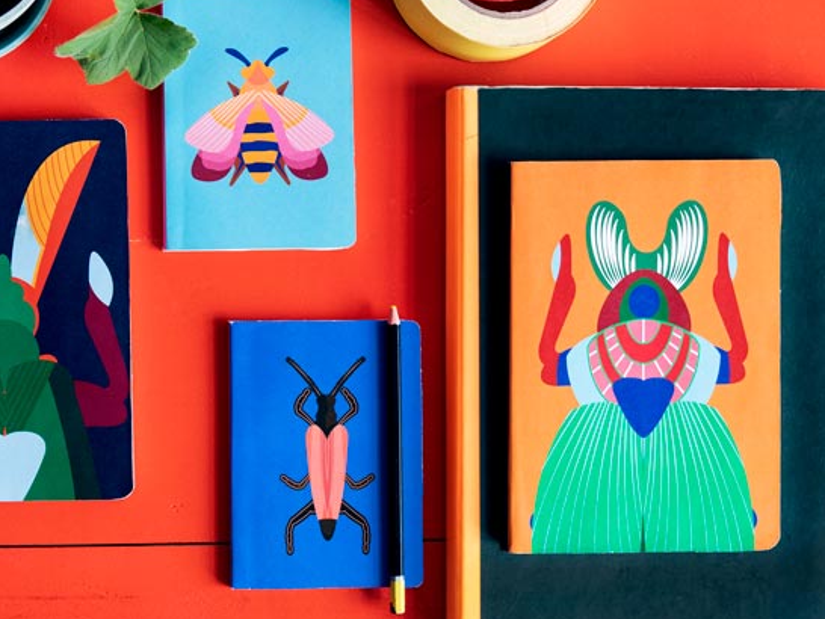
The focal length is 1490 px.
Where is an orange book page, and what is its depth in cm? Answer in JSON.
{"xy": [645, 224], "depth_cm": 81.1}
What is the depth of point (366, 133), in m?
0.821
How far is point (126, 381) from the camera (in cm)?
81.2
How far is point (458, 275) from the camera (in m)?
0.815
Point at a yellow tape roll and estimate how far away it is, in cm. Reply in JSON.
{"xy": [479, 18], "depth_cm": 76.2}
